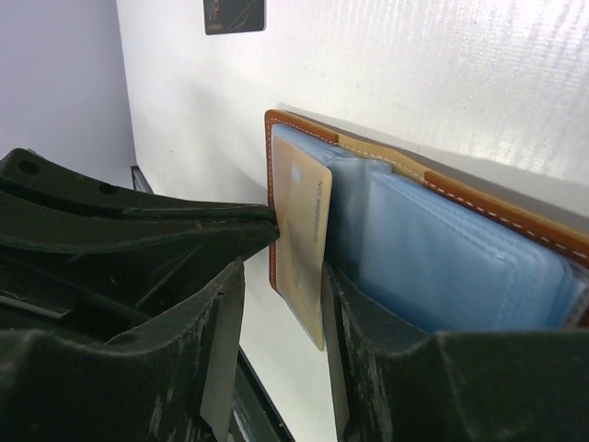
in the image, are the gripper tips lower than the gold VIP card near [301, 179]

yes

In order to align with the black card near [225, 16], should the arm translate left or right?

left

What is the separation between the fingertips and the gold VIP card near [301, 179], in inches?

1.5

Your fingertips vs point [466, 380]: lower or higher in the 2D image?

higher

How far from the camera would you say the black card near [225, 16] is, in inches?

8.2

